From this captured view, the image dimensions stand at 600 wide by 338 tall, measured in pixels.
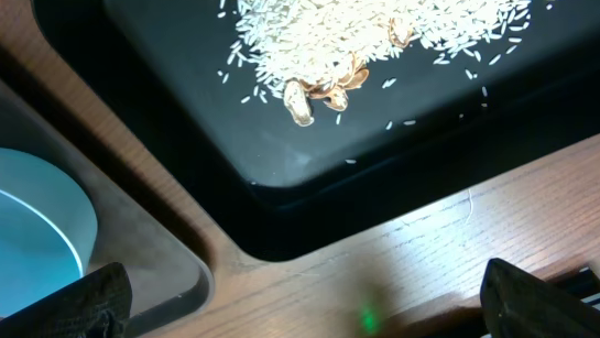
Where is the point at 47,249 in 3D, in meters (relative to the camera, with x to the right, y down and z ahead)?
(-0.187, 0.059, 0.262)

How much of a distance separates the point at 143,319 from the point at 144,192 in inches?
5.60

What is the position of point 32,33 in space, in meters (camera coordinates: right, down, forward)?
(-0.141, -0.072, 0.185)

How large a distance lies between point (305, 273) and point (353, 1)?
7.99 inches

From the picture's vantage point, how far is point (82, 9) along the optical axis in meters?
0.164

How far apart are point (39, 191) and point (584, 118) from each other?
0.960ft

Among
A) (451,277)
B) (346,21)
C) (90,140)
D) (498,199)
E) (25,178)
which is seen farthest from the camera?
(451,277)

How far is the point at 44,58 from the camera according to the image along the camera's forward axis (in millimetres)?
193

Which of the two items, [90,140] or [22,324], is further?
[90,140]

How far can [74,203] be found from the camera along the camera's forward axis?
218 millimetres

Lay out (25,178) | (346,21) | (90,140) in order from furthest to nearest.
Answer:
1. (90,140)
2. (25,178)
3. (346,21)

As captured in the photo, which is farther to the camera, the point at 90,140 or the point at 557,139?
the point at 90,140

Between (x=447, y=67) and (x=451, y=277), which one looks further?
(x=451, y=277)

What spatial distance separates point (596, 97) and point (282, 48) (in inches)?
6.46

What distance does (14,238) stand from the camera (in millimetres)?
259

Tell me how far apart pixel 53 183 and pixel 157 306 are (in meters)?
0.150

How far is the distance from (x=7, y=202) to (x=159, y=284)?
124 millimetres

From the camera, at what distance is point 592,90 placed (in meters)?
0.186

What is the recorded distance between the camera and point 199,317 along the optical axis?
0.320 metres

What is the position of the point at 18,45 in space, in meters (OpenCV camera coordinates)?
(-0.152, -0.066, 0.188)

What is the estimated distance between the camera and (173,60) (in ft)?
0.628

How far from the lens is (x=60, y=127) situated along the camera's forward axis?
21.6 centimetres

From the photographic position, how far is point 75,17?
0.160 m
